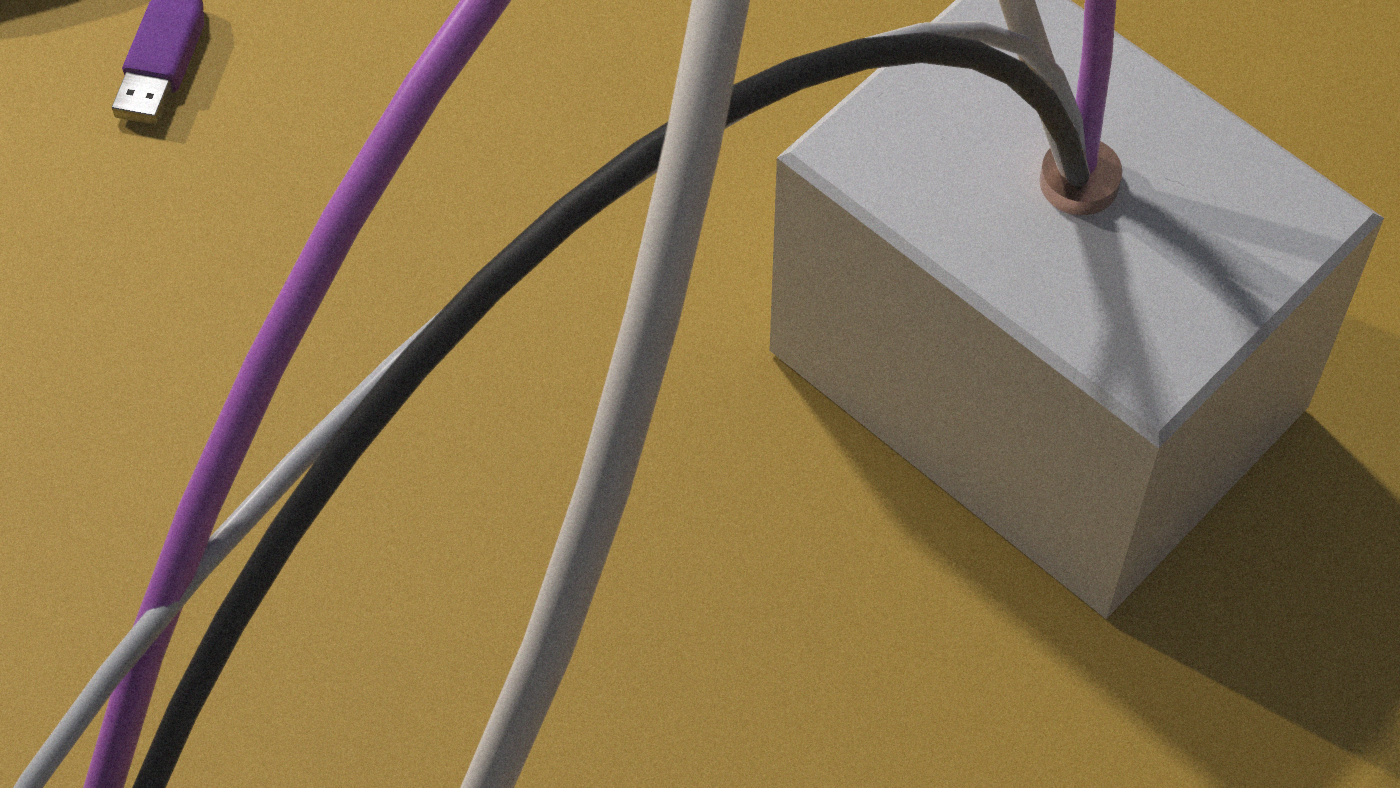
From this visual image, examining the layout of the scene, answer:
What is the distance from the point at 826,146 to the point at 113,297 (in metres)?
0.195

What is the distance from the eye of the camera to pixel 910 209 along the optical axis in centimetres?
55.5

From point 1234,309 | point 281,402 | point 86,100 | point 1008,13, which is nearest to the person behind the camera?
point 1008,13

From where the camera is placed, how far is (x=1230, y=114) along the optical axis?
567 millimetres

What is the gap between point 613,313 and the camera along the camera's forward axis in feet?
2.107

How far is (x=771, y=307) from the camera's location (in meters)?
0.617

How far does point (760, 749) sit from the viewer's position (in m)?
0.584

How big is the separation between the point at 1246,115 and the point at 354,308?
23.5 cm

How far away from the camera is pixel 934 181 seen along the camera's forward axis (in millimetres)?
558

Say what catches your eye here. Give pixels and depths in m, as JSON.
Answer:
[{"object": "plug", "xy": [158, 59], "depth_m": 0.672}]

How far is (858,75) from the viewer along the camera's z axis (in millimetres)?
679

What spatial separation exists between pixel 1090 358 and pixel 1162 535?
69 mm

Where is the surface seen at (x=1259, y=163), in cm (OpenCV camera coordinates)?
(12.1, -5.0, 56.0)

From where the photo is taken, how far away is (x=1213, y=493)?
0.602 meters

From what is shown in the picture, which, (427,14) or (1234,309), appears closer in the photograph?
(1234,309)

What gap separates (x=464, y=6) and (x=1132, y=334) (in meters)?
0.203

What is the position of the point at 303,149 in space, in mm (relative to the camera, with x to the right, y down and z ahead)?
(-102, -63, 668)

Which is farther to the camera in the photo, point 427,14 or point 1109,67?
point 427,14
